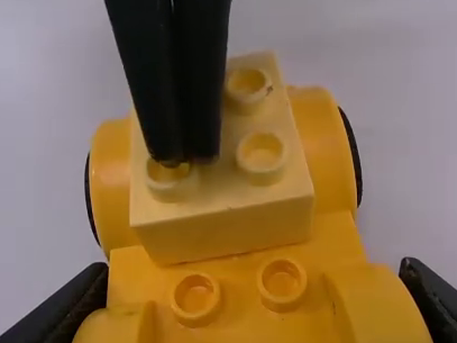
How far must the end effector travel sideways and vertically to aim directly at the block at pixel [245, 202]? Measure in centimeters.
Left by 0.2 cm, up by 2.8 cm
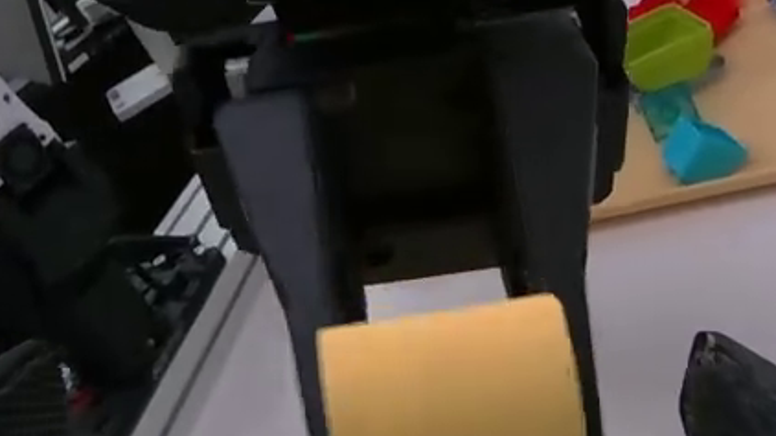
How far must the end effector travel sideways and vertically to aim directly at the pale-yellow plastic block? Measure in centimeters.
Right by 1.1 cm, down by 0.3 cm
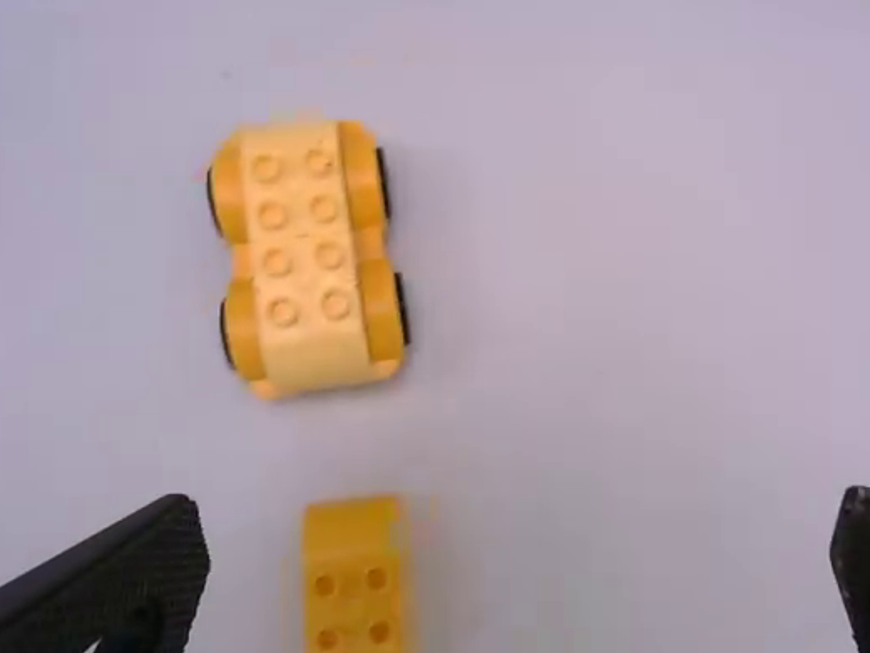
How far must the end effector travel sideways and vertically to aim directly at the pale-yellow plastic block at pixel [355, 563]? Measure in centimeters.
Left by 4.9 cm, down by 9.1 cm
